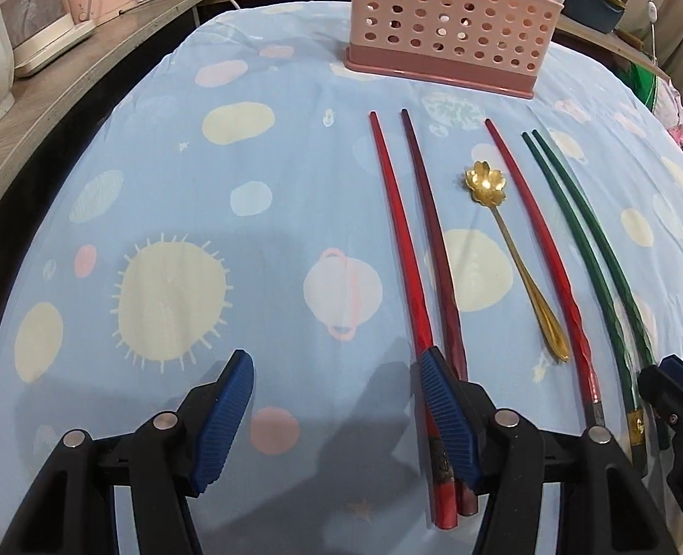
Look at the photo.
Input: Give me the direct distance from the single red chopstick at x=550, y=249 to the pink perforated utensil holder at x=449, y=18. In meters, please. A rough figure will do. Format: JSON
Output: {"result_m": 0.20}
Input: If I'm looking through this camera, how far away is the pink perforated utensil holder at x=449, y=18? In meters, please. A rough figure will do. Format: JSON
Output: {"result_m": 0.20}
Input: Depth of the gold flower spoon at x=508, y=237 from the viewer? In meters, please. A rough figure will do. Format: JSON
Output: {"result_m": 0.17}
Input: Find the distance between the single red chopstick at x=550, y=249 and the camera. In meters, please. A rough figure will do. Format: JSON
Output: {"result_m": 0.16}
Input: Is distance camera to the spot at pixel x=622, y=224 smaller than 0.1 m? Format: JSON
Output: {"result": false}
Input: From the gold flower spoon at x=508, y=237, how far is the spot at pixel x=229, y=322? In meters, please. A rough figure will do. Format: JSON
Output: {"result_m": 0.15}
